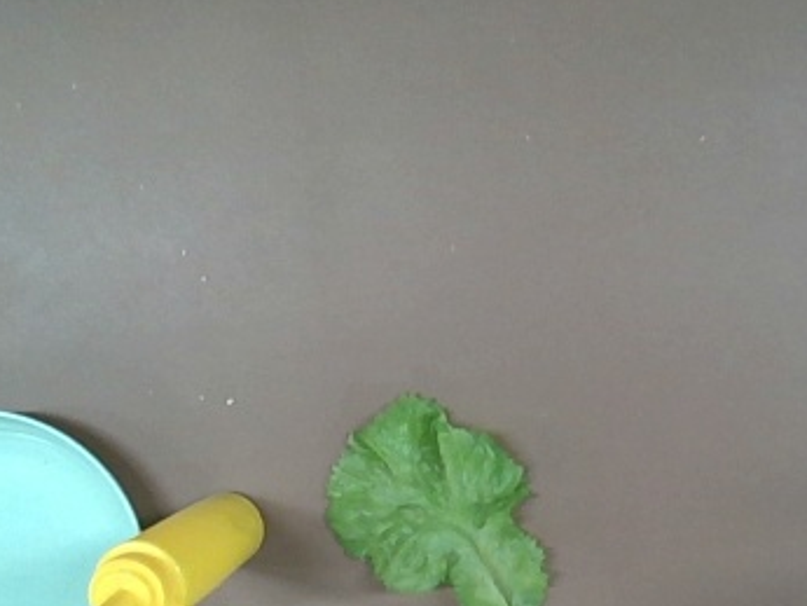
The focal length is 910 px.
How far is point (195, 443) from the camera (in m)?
0.571
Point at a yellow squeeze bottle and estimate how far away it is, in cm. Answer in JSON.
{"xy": [150, 581], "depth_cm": 42.9}
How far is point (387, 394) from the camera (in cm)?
56.0
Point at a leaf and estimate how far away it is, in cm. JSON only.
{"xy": [424, 492], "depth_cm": 55.6}
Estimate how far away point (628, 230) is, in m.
0.539
